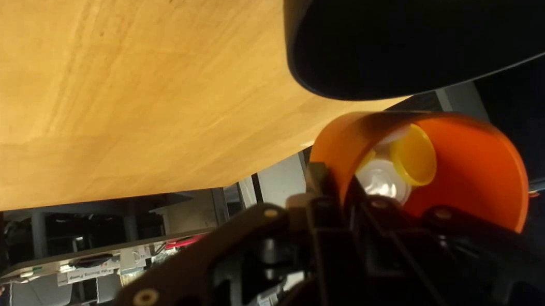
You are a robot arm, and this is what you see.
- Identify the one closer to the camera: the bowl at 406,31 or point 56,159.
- The bowl at 406,31.
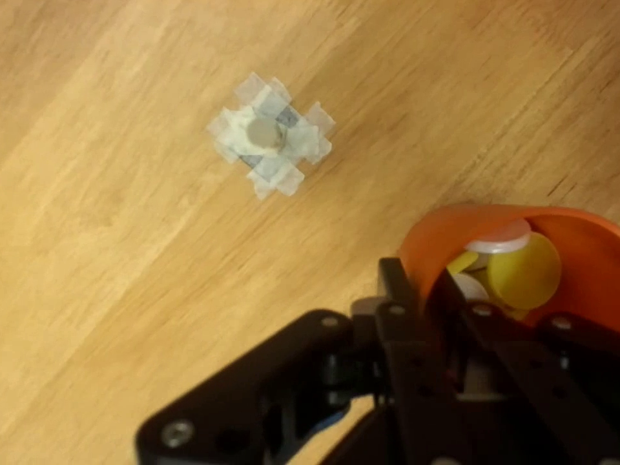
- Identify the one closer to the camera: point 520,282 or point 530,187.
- Point 520,282.
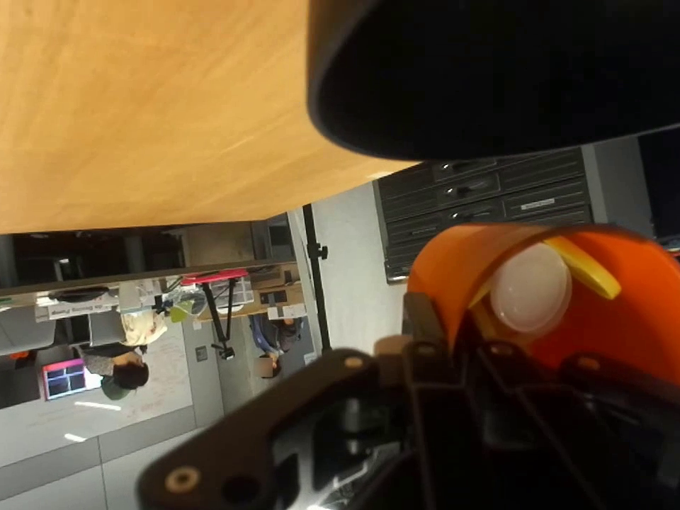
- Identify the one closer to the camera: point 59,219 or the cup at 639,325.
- The cup at 639,325.
